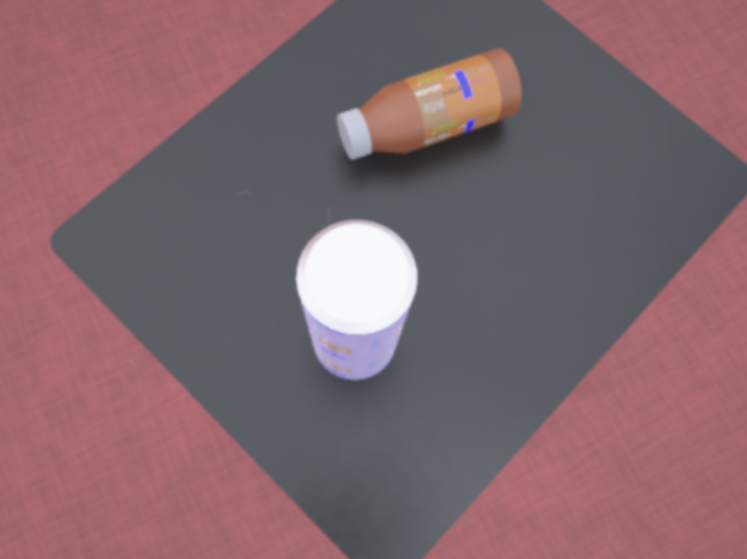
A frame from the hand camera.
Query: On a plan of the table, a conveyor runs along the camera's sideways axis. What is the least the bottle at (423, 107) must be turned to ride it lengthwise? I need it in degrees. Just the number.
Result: 22
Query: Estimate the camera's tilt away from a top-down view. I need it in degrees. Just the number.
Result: 19
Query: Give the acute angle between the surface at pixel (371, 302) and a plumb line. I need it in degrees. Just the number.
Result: 90
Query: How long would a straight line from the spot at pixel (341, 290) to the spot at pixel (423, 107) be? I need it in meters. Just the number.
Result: 0.184
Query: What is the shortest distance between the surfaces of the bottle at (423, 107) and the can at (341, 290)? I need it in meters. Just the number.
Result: 0.093
